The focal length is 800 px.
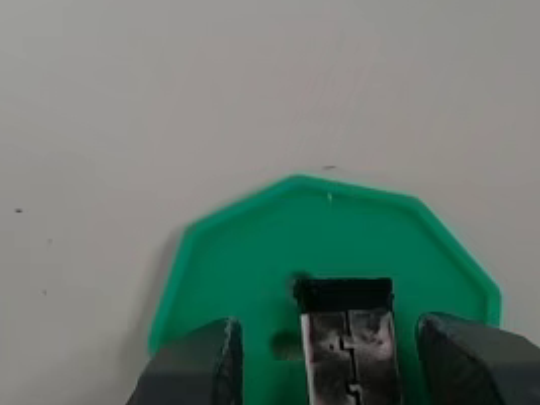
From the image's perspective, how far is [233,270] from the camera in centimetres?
11.6

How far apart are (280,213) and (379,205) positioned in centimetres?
1.5

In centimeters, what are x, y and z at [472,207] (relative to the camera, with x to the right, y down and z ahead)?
(3.3, 0.1, 13.2)

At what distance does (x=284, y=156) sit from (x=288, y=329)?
0.04m

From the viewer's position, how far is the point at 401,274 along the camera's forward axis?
11.6cm

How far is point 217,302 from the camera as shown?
112 mm

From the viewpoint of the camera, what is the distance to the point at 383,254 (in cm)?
11.8

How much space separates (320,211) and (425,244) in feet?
0.05

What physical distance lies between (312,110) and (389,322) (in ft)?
0.17

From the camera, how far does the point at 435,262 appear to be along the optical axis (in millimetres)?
118

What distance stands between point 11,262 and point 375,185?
0.06 m

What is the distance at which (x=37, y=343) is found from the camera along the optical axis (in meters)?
0.12

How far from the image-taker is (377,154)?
0.14 meters

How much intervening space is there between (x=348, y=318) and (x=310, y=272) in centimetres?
1.1

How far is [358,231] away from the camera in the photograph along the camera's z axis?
12.0 cm

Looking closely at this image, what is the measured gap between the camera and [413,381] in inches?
4.14

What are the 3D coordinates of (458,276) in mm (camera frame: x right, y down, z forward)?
(27, 11, 116)

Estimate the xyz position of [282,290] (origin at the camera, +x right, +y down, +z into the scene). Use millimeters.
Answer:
(2, 13, 114)
